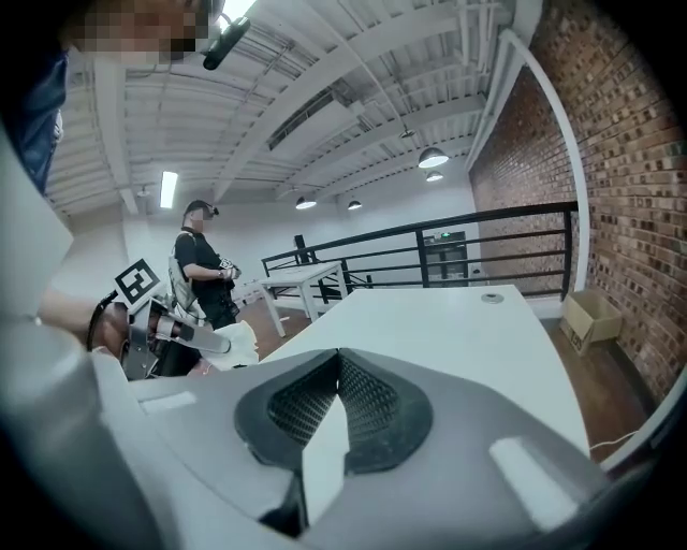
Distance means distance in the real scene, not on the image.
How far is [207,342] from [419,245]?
1.536 meters

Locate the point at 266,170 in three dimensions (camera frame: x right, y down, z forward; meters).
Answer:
(-1.757, -2.311, 3.199)

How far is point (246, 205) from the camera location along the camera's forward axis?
148.56 inches

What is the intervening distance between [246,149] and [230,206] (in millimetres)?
2064

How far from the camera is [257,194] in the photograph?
3.978m

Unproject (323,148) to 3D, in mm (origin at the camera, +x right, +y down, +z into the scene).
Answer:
(-409, -2593, 2976)

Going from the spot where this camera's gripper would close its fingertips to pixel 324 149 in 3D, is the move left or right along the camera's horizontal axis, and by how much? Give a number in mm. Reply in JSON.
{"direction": "left", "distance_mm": 384}

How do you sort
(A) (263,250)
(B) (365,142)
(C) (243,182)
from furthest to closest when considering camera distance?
(A) (263,250), (C) (243,182), (B) (365,142)

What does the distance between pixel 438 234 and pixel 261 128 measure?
19.178 ft

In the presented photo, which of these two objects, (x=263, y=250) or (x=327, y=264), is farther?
(x=263, y=250)

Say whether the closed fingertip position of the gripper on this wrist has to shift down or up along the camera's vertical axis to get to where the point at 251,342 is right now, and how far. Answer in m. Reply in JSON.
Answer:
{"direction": "down", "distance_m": 0.063}

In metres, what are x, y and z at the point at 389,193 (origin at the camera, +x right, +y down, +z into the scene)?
(1.735, -2.862, 5.623)

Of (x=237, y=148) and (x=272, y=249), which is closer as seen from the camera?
(x=237, y=148)

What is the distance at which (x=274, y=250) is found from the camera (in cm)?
442.9

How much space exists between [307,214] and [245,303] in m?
3.464

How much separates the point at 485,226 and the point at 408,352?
5287 millimetres

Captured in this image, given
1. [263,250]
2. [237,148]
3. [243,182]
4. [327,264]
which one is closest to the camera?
[327,264]

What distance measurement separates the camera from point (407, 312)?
1.436ft

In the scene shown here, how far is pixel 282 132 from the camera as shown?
6.349 ft

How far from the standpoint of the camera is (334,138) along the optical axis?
264.4 centimetres

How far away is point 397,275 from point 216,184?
610.8 centimetres

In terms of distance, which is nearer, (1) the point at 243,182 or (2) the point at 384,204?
(1) the point at 243,182

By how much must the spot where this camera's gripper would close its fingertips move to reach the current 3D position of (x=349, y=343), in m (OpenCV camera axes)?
(0.023, 0.123, 0.265)

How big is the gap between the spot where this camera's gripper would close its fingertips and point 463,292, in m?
0.501

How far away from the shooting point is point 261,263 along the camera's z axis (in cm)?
413.2

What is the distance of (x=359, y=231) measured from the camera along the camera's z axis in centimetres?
647.5

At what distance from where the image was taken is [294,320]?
7.510 ft
